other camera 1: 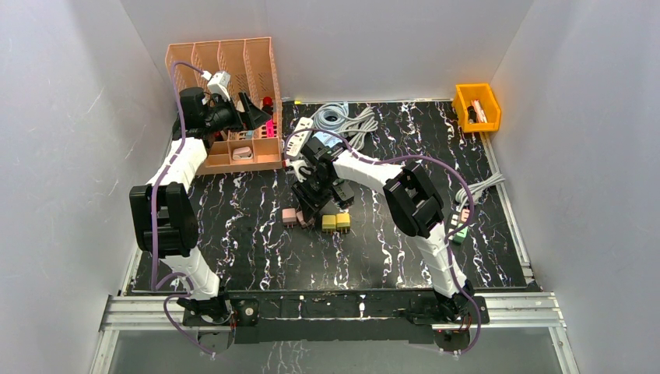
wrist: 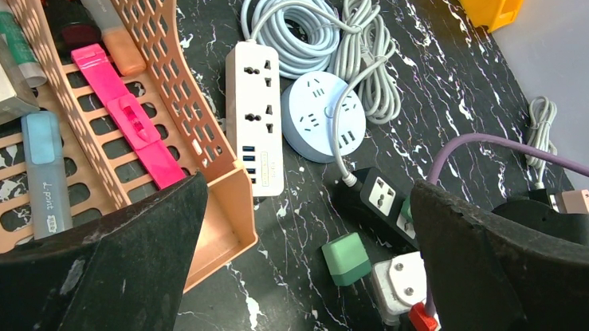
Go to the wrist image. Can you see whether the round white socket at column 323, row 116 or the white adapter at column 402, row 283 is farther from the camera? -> the round white socket
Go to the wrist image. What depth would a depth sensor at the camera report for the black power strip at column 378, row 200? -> around 38.6 centimetres
